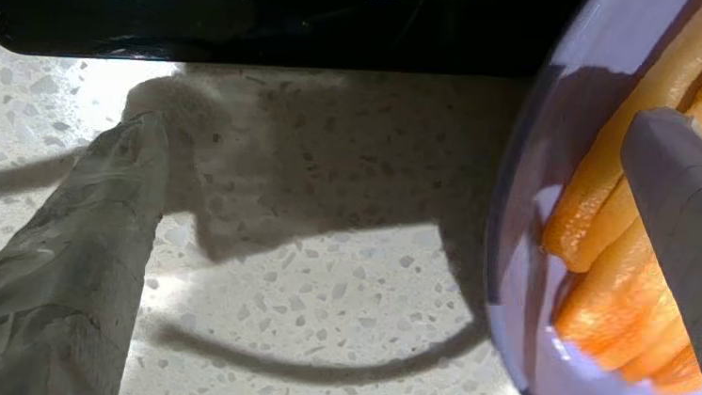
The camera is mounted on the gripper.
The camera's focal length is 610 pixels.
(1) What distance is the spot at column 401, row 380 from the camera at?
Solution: about 18.1 centimeters
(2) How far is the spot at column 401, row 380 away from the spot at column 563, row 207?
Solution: about 7.1 centimeters
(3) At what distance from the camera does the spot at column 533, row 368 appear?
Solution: about 15.6 centimeters
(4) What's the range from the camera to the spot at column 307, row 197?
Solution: about 15.2 centimeters
